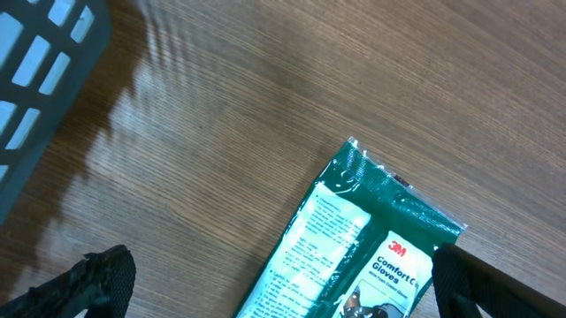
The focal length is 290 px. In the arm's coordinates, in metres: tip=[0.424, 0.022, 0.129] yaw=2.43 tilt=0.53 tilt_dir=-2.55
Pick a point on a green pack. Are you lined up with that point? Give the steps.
Green pack: pixel (347, 269)
Spot straight below the gripper: (256, 210)
Gap right in the picture ≈ 0.074 m
Gap up in the picture ≈ -0.047 m
Picture right, in the arm's axes = (cos(yaw), sin(yaw)) = (cos(2.43), sin(2.43)) = (-0.757, 0.653)
Picture up, in the arm's axes = (-sin(yaw), cos(yaw)) = (-0.653, -0.757)
Move = gap right × picture right + gap up × picture up = 0.074 × (-0.757, 0.653) + (-0.047) × (-0.653, -0.757) = (-0.025, 0.084) m
Target = tip + move = (0.424, 0.022) + (-0.025, 0.084) = (0.399, 0.106) m
Length of the move = √((-0.025)² + 0.084²) = 0.088 m
Lined up (within 0.02 m)? 0.088 ≥ 0.02, so no
